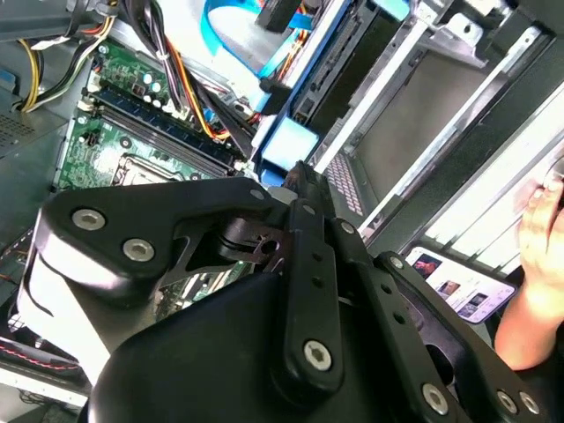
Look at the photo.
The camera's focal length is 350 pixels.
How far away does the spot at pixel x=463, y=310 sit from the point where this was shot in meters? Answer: 0.45 meters
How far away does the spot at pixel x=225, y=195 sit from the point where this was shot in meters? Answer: 0.11 meters
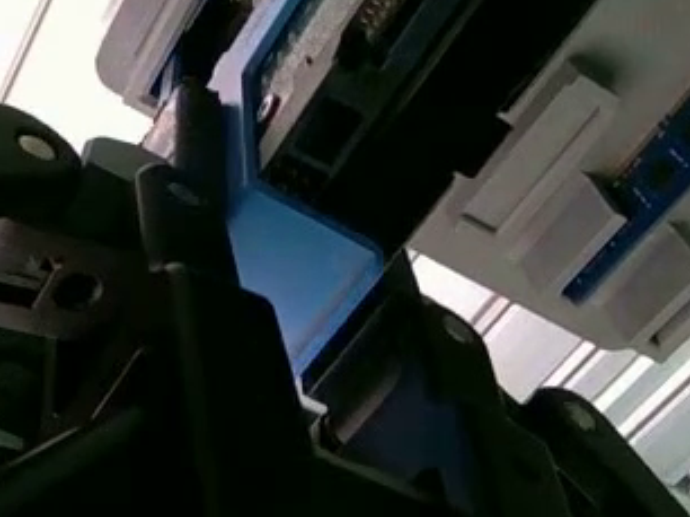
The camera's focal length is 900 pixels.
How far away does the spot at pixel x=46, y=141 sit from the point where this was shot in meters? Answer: 0.11 meters
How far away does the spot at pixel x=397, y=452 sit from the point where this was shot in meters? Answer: 0.12 meters
